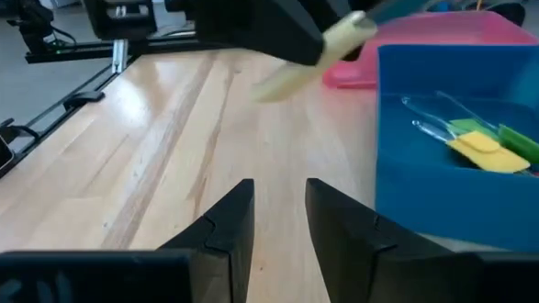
L/R of the blue tray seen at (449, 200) w.r.t. gripper	right
the blue tray depth	19.2 cm
vertical end effector jog to the blue tray in wrist frame	4.9 cm down
